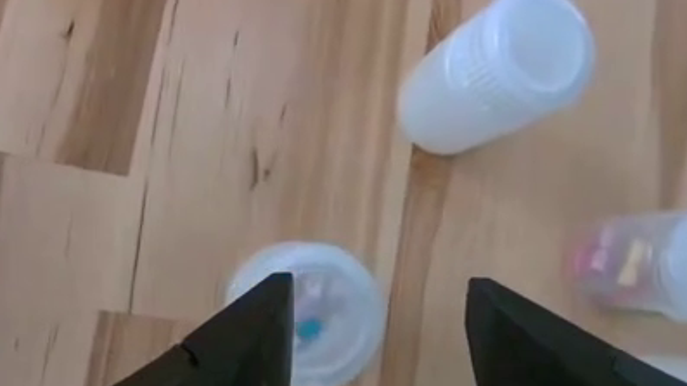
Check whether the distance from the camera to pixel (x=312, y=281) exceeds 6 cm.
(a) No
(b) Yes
b
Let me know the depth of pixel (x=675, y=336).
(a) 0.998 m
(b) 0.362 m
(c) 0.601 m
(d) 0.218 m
d
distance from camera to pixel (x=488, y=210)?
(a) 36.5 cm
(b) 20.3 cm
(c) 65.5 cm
b
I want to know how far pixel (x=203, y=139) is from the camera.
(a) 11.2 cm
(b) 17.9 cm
b
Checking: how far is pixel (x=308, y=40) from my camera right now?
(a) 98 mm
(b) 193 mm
b
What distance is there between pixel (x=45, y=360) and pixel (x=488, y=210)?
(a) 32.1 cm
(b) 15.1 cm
b
